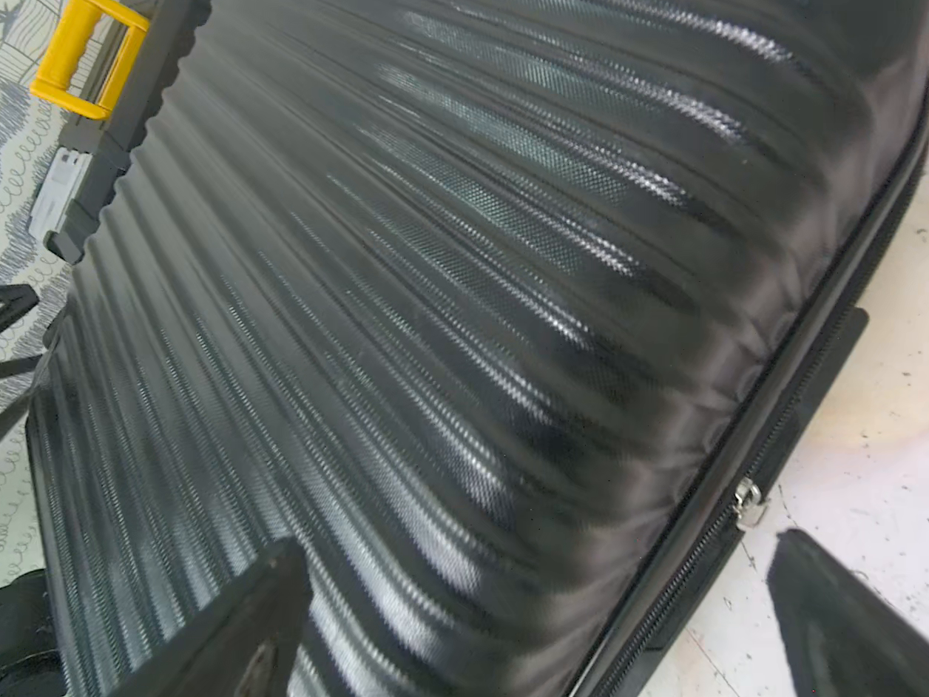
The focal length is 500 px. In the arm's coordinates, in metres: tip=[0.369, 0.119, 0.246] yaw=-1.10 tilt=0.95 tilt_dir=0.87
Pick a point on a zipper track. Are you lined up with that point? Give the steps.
Zipper track: at (654, 617)
Spot straight below the gripper: (641, 543)
Error right in the picture ≈ -0.011 m (as if seen from straight overhead; perspective puts the point's pixel right of the landing spot)
Error up in the picture ≈ -0.027 m
Picture right, in the arm's axes = (cos(yaw), sin(yaw)) = (cos(-1.10), sin(-1.10)) = (0.454, -0.891)
Picture up, in the arm's axes = (-sin(yaw), cos(yaw)) = (0.891, 0.454)
Move = error right * picture right + error up * picture up = -0.011 * (0.454, -0.891) + (-0.027) * (0.891, 0.454) = (-0.029, -0.002) m
Target = tip + move = (0.369, 0.119) + (-0.029, -0.002) = (0.340, 0.117) m
Distance to move = sqrt((-0.029)^2 + (-0.002)^2) = 0.029 m
Lined up (within 0.02 m)? 0.029 >= 0.02, so no
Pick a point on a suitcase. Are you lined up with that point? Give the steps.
Suitcase: at (689, 4)
Spot straight below the gripper: (641, 543)
Error right in the picture ≈ 0.041 m
Error up in the picture ≈ 0.110 m
Picture right, in the arm's axes = (cos(yaw), sin(yaw)) = (cos(-1.10), sin(-1.10)) = (0.454, -0.891)
Picture up, in the arm's axes = (-sin(yaw), cos(yaw)) = (0.891, 0.454)
Move = error right * picture right + error up * picture up = 0.041 * (0.454, -0.891) + 0.110 * (0.891, 0.454) = (0.117, 0.013) m
Target = tip + move = (0.369, 0.119) + (0.117, 0.013) = (0.486, 0.132) m
Distance to move = sqrt(0.117^2 + 0.013^2) = 0.118 m
Lined up (within 0.02 m)? 0.118 >= 0.02, so no
